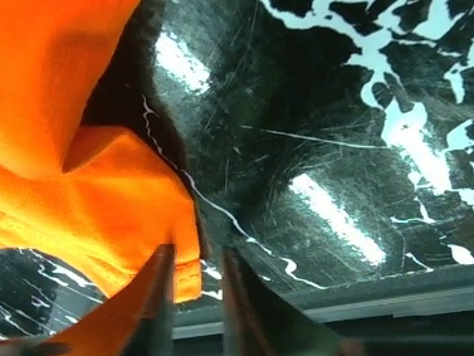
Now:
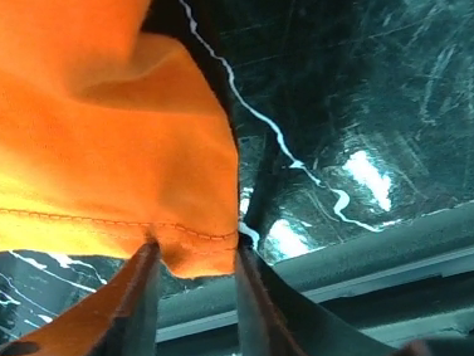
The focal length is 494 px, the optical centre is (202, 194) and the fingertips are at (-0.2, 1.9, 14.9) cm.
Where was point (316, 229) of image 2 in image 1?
[274, 282]
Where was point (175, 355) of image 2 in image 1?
[178, 354]
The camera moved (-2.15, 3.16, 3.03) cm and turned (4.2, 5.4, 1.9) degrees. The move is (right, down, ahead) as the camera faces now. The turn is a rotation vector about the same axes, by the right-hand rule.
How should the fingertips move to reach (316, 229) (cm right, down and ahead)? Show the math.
Match in image 1: (274, 282)
Lens distortion: small
Without the rotation = (274, 282) rotated by (-4.2, -5.4, -1.9) degrees = (231, 317)
Disparity in y = 317 - 229 = 88 px
Pixels from centre = 317 - 194 = 123 px
Depth = (focal length · move down - pixels from centre · move ahead) / disparity = (494 · 3.16 - 123 · 3.03) / 88 = (1561.04 - 372.69) / 88 = 1188.35 / 88 = 13.5 cm
Right of the camera = (x - centre x) · depth / focal length = (316 - 202) · 13.5 / 494 = 3.1 cm
Down from the camera = (y - centre y) · depth / focal length = (229 - 194) · 13.5 / 494 = 1.0 cm
Offset = (right, down, depth) - fingertips = (3.1, 1.0, 13.5) - (-0.2, 1.9, 14.9) = (3.3, -0.9, -1.4) cm
Between the fingers? maybe
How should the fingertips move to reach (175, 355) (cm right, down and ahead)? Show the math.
Match in image 1: (178, 354)
Lens distortion: small
Without the rotation = (178, 354) rotated by (-4.2, -5.4, -1.9) degrees = (136, 398)
Disparity in y = 398 - 355 = 43 px
Pixels from centre = 398 - 194 = 204 px
Depth = (focal length · move down - pixels from centre · move ahead) / disparity = (494 · 3.16 - 204 · 3.03) / 43 = (1561.04 - 618.12) / 43 = 942.92 / 43 = 21.9 cm
Right of the camera = (x - centre x) · depth / focal length = (175 - 202) · 21.9 / 494 = -1.2 cm
Down from the camera = (y - centre y) · depth / focal length = (355 - 194) · 21.9 / 494 = 7.1 cm
Offset = (right, down, depth) - fingertips = (-1.2, 7.1, 21.9) - (-0.2, 1.9, 14.9) = (-1.0, 5.2, 7.0) cm
Between the fingers? no
